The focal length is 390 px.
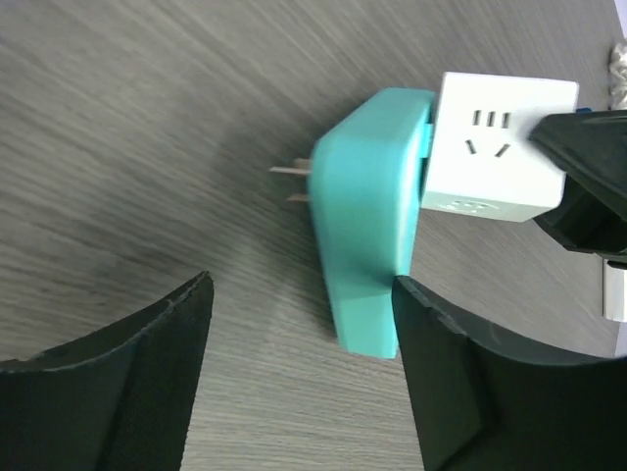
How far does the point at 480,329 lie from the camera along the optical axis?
92mm

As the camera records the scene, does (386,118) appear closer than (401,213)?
No

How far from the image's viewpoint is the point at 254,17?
17.8 cm

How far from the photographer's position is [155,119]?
0.152m

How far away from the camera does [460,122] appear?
0.573 ft

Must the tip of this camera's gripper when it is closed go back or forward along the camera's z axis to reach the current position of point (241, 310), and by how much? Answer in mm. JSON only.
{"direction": "forward", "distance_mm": 33}

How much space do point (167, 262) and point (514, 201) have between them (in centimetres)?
15.3

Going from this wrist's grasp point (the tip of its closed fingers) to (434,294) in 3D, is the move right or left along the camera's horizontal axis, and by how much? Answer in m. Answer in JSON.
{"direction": "right", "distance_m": 0.042}

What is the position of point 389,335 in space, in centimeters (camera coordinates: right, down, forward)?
(3.7, 4.8, 18.8)

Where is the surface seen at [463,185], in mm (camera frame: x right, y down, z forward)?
(67, -23, 172)

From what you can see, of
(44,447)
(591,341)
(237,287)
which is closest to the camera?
(44,447)

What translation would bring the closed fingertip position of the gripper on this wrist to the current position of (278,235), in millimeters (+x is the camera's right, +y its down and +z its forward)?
(-15, -19, 44)

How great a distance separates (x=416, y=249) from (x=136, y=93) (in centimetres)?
19.6

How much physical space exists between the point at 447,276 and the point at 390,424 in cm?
11.5

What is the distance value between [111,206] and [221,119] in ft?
0.198

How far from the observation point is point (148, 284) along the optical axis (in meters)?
0.154

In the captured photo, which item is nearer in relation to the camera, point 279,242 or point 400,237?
point 400,237

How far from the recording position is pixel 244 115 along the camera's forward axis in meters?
0.178

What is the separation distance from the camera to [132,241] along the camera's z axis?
0.149 metres

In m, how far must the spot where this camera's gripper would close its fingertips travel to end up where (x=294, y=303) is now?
0.056

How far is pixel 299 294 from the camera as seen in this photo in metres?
0.204

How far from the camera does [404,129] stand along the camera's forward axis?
145mm

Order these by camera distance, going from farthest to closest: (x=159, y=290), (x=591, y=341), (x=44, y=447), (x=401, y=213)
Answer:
(x=591, y=341), (x=159, y=290), (x=401, y=213), (x=44, y=447)

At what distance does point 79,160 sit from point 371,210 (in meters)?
0.105

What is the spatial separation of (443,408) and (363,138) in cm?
8.8

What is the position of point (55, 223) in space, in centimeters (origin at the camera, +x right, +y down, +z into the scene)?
(-9.0, -0.5, 13.3)

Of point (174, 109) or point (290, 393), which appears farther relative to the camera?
point (290, 393)
